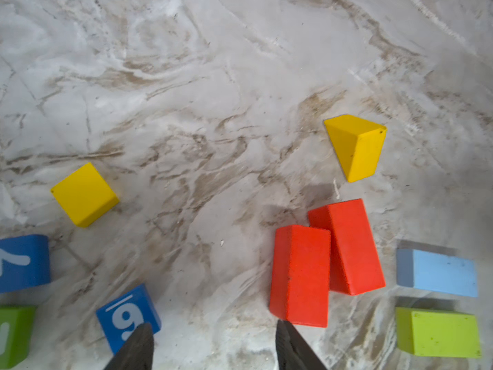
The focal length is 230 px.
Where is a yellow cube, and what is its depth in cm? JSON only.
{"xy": [86, 197], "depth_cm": 15.5}
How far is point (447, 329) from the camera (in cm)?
18.1
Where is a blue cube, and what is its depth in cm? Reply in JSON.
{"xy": [17, 258], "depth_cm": 14.3}
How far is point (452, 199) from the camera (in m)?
0.223
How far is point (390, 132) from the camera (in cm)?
22.6
